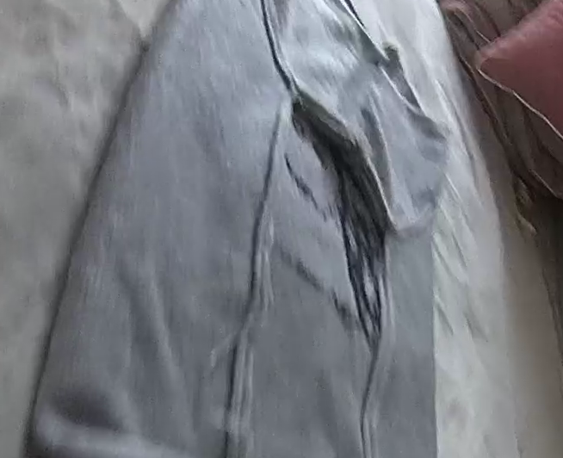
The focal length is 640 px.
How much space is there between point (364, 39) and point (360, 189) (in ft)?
0.472

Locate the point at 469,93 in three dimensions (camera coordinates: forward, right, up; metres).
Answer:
(0.970, 0.283, 0.222)

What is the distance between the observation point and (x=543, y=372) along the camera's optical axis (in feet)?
2.666

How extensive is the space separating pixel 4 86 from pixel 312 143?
0.654 feet

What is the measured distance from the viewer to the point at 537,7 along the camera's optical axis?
3.163 feet

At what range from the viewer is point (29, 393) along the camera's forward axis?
0.158 m

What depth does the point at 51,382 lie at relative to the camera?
6.41 inches

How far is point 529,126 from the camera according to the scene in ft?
3.520

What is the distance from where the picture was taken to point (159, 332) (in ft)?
0.670

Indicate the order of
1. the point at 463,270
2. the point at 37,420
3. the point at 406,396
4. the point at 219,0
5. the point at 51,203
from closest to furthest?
the point at 37,420
the point at 51,203
the point at 219,0
the point at 406,396
the point at 463,270

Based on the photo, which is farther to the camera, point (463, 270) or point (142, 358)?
point (463, 270)

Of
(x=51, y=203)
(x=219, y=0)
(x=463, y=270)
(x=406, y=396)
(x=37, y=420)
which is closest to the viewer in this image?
(x=37, y=420)

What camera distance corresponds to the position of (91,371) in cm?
17.2

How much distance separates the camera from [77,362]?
0.170 m

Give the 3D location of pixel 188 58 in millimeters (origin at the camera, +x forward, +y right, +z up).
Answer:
(259, -38, 71)

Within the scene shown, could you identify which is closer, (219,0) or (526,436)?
(219,0)

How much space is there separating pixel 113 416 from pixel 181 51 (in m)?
0.150

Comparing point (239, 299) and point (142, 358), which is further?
point (239, 299)

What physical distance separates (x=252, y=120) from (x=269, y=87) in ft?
0.116

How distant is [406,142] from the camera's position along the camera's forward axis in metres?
0.526

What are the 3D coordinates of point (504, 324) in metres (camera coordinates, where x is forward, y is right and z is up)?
(0.696, 0.251, -0.101)

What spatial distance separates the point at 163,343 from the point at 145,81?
9.8cm

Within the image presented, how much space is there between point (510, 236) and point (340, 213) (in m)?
0.585
